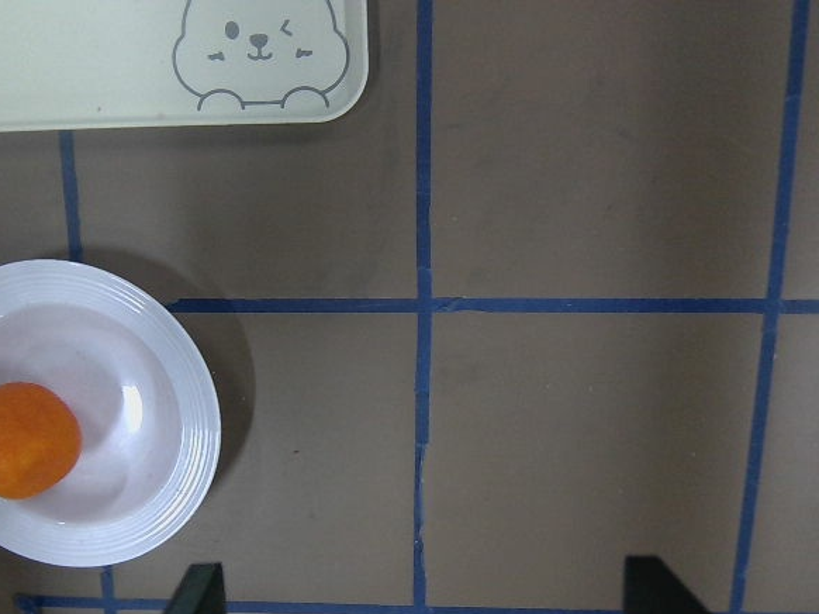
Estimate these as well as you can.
> In a straight line, is the round plate at x=66, y=327 within 200 millimeters of where the gripper's fingertips are? (yes/no)
No
> Horizontally, is the gripper to the left or right of the orange at x=20, y=433 in the frame?
right
